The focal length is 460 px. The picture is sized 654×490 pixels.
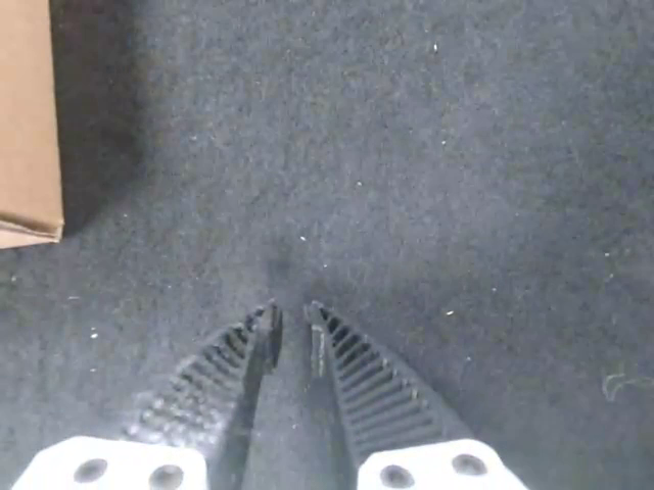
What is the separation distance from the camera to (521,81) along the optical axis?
140 millimetres

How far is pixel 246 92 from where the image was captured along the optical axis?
0.15m

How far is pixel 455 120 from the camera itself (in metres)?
0.14

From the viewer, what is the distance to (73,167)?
0.15 metres

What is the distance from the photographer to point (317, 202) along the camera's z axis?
0.14m

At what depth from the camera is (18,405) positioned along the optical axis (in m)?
0.14

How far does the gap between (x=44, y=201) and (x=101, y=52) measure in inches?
2.04

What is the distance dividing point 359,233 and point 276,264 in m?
0.03

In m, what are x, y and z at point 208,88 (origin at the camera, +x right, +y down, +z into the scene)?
(-0.035, -0.048, 0.147)

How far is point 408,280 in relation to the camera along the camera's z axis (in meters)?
0.14

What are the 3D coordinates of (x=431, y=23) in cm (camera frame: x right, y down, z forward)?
(3.3, -6.5, 13.9)

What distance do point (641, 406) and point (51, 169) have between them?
188mm

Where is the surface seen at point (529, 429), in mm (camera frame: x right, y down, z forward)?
(61, 55, 135)

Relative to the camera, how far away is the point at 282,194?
5.64 inches

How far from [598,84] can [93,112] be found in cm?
15.6

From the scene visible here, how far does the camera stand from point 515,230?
139 millimetres

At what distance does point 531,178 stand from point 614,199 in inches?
0.97

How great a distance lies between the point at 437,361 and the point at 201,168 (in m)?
0.09
